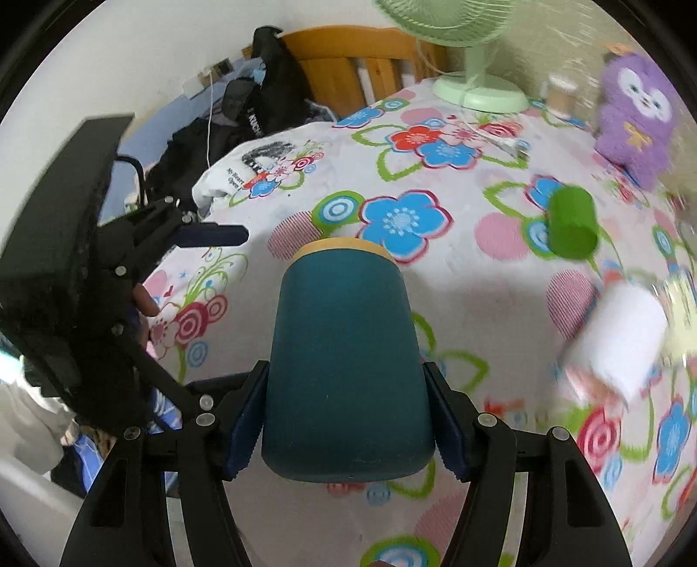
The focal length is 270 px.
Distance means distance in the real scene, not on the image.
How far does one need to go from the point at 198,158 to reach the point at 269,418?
1016 millimetres

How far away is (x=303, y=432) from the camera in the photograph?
0.259 feet

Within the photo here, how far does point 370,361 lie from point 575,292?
19.9cm

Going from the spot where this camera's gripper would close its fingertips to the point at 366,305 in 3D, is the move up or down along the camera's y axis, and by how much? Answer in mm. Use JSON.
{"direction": "up", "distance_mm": 34}

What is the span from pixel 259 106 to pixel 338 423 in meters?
0.93

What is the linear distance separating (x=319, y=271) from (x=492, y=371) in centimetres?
13.7

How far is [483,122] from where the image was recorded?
28.5cm

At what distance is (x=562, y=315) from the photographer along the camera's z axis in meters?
0.16

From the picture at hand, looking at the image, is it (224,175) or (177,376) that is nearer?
(177,376)

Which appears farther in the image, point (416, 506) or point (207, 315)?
point (207, 315)

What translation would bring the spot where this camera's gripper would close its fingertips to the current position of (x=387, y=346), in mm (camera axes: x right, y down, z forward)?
(14, -18, -30)

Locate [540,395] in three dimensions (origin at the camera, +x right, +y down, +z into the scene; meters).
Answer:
(0.136, 0.069, 0.144)

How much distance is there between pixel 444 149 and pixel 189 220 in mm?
280

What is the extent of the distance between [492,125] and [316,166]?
0.26 metres

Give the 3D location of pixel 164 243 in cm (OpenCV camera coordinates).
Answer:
(-11.9, -3.6, 14.3)

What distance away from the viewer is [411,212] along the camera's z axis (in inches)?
9.38

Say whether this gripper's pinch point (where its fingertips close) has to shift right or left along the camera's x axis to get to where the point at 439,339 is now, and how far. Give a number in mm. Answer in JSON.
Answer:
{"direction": "right", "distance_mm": 65}

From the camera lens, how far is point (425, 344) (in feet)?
0.60

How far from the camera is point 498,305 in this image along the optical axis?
18.1cm

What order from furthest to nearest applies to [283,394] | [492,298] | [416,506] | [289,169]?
[289,169] > [492,298] > [416,506] > [283,394]

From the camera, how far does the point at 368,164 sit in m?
0.28

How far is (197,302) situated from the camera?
0.26 meters

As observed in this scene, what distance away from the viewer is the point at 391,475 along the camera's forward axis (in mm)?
77

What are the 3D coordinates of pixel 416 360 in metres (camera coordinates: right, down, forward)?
(0.028, 0.025, 0.102)

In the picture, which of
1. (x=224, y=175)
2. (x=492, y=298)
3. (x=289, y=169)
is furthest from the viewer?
(x=224, y=175)

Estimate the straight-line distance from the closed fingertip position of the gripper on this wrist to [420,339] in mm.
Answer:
78

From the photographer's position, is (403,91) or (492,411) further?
(403,91)
